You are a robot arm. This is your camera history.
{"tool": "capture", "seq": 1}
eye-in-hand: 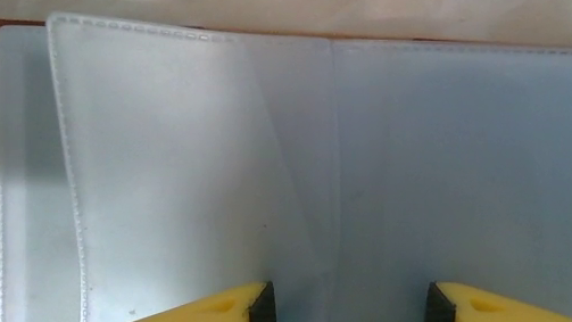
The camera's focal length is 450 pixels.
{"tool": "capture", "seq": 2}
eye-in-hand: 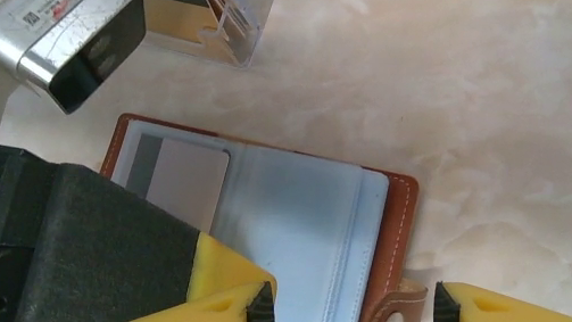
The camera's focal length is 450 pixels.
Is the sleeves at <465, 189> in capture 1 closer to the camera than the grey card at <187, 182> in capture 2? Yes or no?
Yes.
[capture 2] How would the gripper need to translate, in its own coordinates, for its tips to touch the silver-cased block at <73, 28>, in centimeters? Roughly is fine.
8 cm to the left, 4 cm up, 6 cm forward.
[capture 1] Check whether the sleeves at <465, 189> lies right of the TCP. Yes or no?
Yes.
